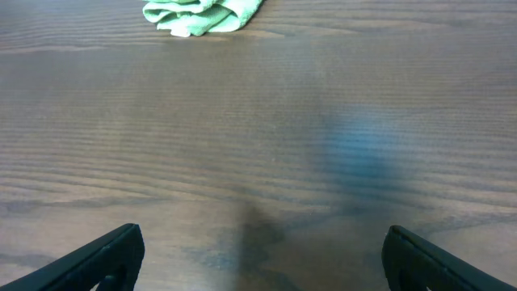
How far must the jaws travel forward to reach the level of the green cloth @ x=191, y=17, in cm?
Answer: 24.7 cm
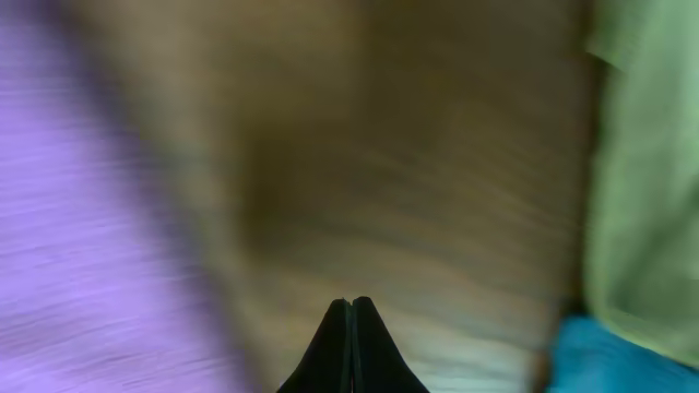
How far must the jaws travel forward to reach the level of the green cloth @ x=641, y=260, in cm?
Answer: 8.5 cm
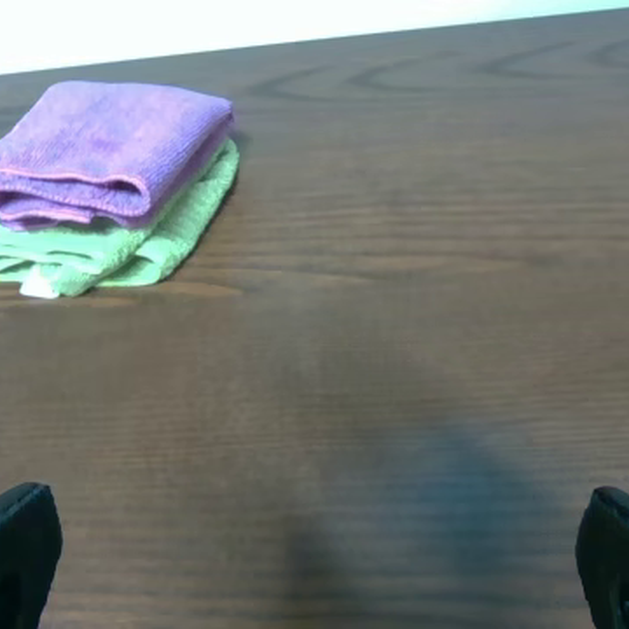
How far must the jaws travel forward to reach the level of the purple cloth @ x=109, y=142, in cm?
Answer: 26.1 cm
